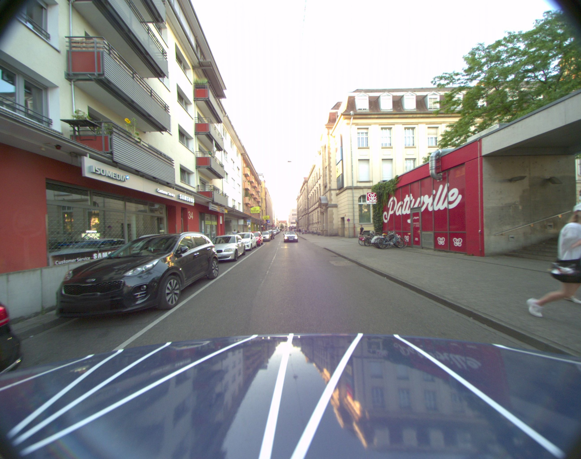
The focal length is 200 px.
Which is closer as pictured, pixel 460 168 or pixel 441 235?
pixel 460 168

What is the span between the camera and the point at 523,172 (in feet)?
27.6

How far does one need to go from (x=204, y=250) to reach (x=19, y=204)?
4916 millimetres

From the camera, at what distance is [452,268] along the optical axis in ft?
23.8

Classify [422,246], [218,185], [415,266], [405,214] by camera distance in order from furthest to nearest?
[218,185]
[405,214]
[422,246]
[415,266]

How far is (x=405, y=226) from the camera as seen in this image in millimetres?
14050

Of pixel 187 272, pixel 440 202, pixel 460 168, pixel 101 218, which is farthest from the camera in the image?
pixel 101 218

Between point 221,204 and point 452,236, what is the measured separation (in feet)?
55.5

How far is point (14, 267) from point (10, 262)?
0.52 feet

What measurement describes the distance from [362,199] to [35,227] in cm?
2973

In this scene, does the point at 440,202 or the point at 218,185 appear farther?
the point at 218,185

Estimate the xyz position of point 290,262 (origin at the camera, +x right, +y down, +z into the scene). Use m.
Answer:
(-0.07, 1.56, 10.24)

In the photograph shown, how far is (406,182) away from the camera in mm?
13627

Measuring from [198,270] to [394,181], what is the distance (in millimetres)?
14594

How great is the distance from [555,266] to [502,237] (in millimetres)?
7548

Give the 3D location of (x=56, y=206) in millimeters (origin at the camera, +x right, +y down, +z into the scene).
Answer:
(-7594, -825, 6579)

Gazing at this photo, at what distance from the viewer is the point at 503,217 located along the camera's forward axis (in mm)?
8451

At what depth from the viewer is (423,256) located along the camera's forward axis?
10.5 m

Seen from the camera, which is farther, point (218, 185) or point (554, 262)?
point (218, 185)

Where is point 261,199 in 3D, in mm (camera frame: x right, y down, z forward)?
(-8548, -8984, 56762)

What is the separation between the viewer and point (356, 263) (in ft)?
30.3

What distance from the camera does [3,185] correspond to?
525cm

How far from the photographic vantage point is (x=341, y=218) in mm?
32799
